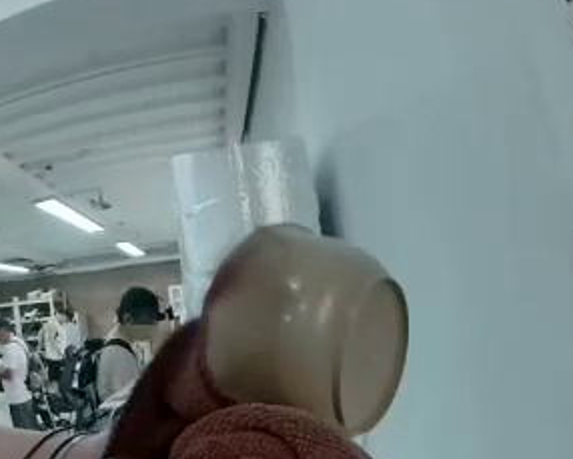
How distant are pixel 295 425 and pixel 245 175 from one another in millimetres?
763

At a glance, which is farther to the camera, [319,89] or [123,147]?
[123,147]

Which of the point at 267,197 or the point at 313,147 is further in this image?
the point at 313,147

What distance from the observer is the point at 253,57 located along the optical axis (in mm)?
1550

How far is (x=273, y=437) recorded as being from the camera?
0.077 m

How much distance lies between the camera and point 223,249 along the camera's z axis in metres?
0.753

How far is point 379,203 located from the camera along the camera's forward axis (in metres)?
0.673

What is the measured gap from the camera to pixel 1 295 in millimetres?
4759

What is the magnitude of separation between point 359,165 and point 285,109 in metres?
0.639

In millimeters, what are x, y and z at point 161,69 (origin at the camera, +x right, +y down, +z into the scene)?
(-673, -992, 1687)

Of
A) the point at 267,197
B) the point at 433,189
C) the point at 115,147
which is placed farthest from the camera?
the point at 115,147

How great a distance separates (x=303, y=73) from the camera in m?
1.025

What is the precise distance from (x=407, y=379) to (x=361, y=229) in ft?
1.129

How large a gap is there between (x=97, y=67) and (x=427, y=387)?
79.47 inches

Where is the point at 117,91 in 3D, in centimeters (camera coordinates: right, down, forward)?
(-99.8, -94.1, 173.1)

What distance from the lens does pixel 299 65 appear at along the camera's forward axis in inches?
41.42

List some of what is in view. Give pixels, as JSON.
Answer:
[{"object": "bowl", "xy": [305, 325]}]

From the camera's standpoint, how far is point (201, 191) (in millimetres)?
781
